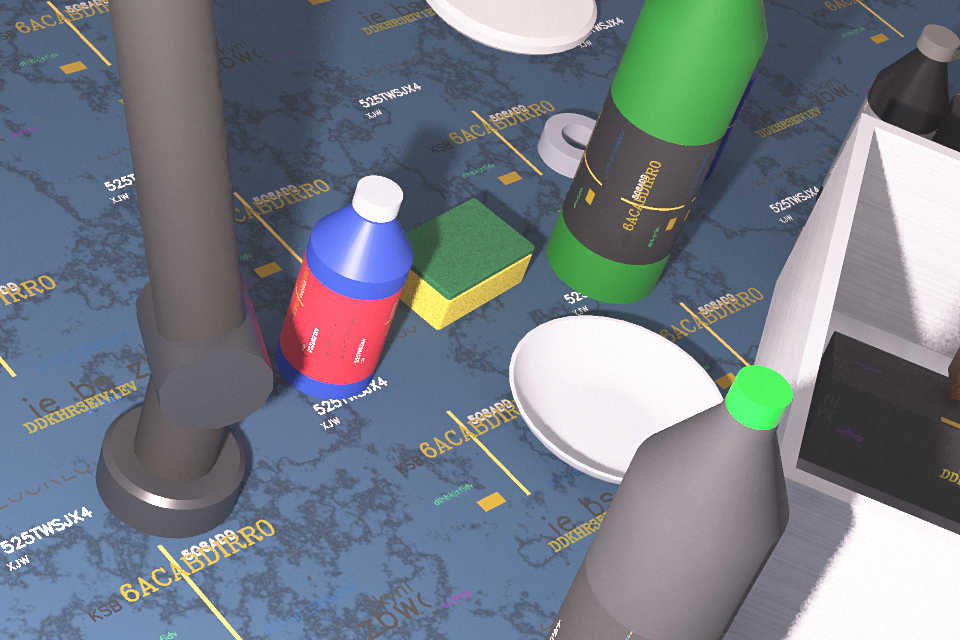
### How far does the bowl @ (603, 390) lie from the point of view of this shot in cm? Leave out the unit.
148

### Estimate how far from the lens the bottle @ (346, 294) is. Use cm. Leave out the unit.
134

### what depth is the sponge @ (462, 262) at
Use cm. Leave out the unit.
149

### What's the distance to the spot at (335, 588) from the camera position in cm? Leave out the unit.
129

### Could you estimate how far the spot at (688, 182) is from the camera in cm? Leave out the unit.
149

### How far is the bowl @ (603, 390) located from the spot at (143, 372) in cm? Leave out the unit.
33

